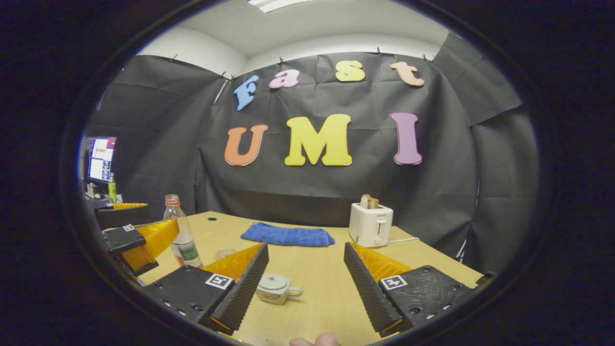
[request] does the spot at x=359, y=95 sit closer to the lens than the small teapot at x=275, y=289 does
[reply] no
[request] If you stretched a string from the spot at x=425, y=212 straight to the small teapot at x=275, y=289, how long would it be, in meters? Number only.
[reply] 0.750
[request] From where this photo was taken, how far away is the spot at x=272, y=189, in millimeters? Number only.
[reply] 812
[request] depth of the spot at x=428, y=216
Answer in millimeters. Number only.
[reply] 573
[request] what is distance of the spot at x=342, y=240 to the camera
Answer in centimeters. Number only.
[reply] 57.6
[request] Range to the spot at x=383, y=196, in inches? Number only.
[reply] 26.5
